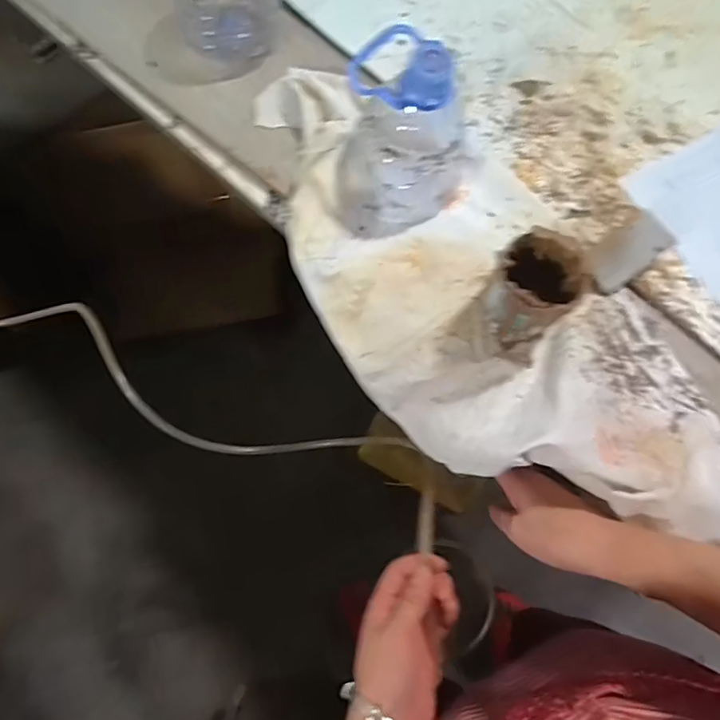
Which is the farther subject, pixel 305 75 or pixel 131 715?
pixel 131 715

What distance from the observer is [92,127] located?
114.1 centimetres

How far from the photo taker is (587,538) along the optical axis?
1.188 feet

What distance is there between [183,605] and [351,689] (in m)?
1.018

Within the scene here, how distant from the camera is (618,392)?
38.8 centimetres

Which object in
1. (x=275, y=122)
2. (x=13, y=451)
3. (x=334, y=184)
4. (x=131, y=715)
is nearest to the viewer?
(x=334, y=184)

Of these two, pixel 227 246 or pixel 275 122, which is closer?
pixel 275 122

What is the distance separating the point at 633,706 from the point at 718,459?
184mm

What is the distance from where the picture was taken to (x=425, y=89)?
0.349 meters

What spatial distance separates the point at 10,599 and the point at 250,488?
2.280 feet

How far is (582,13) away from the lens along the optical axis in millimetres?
522

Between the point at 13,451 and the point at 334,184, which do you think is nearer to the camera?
the point at 334,184

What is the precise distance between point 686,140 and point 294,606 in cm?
93.4

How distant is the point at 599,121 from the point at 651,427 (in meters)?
0.289

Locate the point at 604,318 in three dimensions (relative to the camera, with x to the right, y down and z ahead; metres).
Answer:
(0.192, -0.032, 0.403)

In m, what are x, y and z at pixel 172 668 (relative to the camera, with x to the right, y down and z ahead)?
(-0.432, 0.711, 1.181)

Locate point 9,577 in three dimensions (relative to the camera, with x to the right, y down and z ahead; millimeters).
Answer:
(-818, 507, 1195)

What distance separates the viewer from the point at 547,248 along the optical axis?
36.6 cm

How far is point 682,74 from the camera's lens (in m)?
0.486

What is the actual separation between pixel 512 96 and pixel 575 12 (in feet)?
0.423

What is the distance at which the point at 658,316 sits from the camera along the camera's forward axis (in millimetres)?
417

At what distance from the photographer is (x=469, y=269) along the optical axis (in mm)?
427

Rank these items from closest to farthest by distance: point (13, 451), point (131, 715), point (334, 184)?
1. point (334, 184)
2. point (131, 715)
3. point (13, 451)
